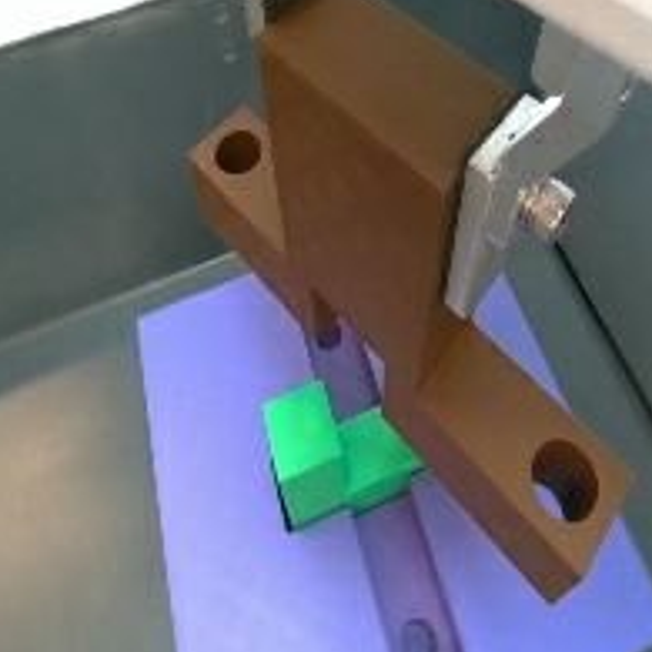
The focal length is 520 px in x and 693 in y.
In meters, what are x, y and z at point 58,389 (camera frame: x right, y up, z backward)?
(-0.190, -0.034, -0.378)

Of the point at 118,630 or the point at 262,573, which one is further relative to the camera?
the point at 118,630

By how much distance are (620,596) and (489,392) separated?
0.507 feet

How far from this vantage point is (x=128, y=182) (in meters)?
0.36

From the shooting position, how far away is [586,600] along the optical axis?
252 millimetres

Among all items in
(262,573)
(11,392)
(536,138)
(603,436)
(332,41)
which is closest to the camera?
(536,138)

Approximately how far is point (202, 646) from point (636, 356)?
0.30 meters

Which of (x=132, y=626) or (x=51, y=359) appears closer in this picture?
(x=132, y=626)

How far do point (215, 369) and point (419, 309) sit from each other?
0.21m

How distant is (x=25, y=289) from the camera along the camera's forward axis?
0.38m

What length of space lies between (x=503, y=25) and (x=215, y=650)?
1.190 feet

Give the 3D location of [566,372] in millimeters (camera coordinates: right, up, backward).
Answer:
(169, -25, -358)

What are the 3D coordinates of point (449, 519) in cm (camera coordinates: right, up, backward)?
(6.5, -7.6, -27.3)

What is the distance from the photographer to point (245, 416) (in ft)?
1.00

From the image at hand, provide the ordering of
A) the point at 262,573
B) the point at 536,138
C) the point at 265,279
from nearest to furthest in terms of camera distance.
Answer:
the point at 536,138 < the point at 265,279 < the point at 262,573

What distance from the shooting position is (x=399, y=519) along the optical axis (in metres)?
0.29

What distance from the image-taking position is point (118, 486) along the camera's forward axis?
34.7 cm

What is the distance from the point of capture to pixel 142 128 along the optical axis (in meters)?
0.35

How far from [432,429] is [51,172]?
0.970ft

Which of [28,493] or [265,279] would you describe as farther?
[28,493]

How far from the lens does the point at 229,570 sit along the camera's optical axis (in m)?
0.27

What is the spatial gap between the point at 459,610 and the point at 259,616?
0.324 ft

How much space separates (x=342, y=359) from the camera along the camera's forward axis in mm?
338
